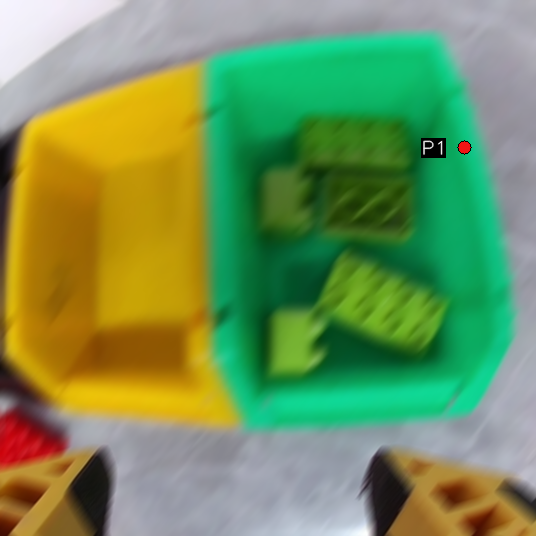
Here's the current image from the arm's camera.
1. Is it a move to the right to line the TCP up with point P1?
Yes.
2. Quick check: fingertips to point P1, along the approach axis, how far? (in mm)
82
